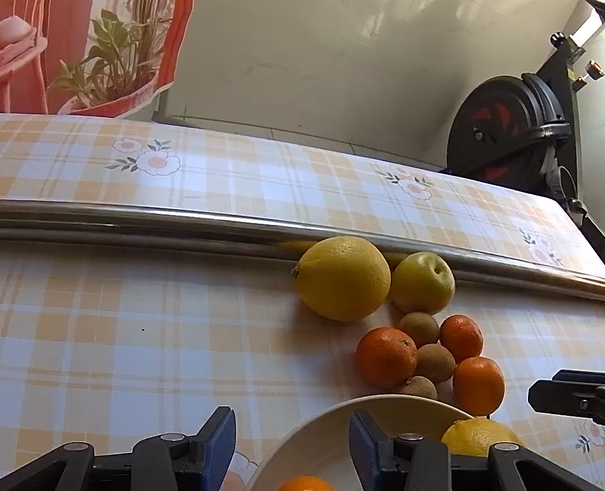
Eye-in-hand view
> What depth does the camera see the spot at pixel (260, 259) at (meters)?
Roughly 0.315m from the viewpoint.
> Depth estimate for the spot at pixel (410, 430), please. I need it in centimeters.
The depth is 23.1cm.
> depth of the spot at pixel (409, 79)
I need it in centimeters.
That's 144.5cm.
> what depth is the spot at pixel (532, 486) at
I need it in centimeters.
Roughly 7.4cm.
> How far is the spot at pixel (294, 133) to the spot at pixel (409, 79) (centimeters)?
They're about 44.9cm apart.
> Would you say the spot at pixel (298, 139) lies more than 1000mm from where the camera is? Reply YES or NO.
YES
